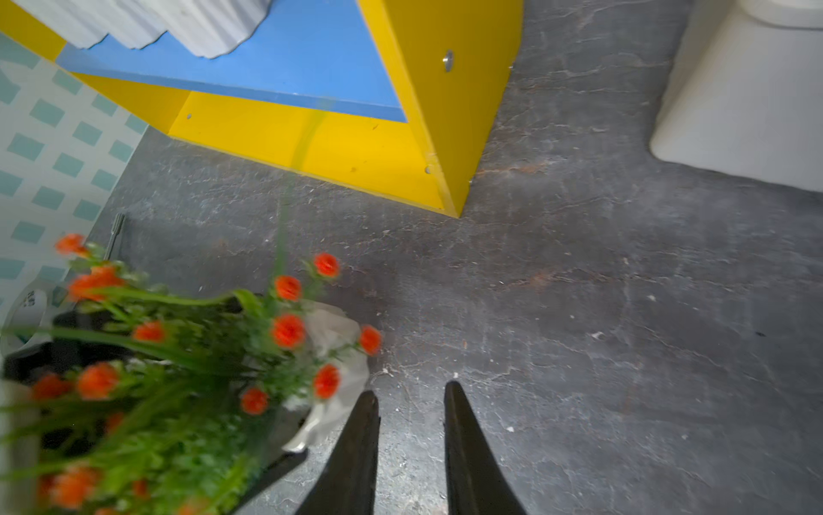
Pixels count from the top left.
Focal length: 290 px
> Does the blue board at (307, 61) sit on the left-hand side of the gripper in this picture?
Yes.
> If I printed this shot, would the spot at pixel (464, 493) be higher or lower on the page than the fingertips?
Lower.
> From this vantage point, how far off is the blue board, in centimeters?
19.8 cm.
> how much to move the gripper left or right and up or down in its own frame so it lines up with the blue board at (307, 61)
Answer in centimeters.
6.9 cm to the left / 10.7 cm up.
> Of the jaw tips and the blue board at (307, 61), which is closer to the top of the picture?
The blue board at (307, 61).
